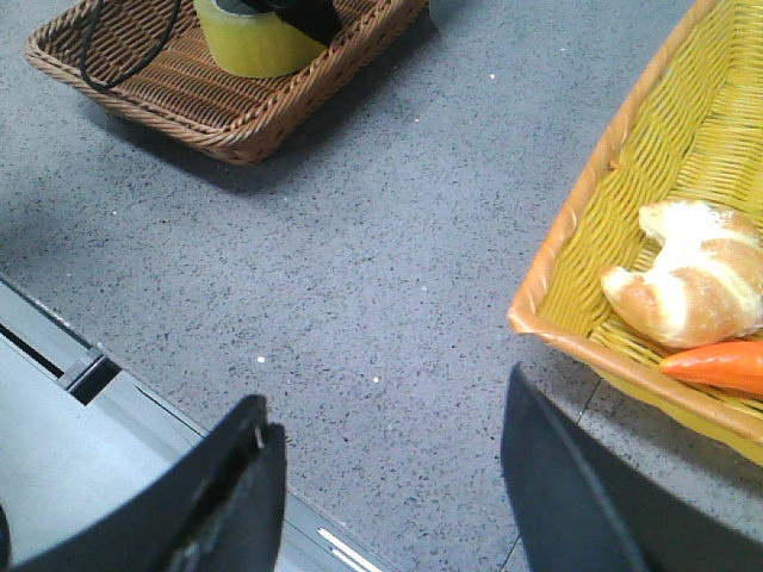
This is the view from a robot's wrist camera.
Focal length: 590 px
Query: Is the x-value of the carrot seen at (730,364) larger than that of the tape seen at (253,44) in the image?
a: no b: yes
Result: b
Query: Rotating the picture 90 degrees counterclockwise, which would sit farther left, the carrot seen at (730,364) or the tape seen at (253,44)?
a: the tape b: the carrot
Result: a
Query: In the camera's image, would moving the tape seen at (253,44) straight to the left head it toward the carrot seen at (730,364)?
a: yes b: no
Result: b
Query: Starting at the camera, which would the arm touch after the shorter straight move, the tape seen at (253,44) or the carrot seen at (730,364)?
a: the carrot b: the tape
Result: a
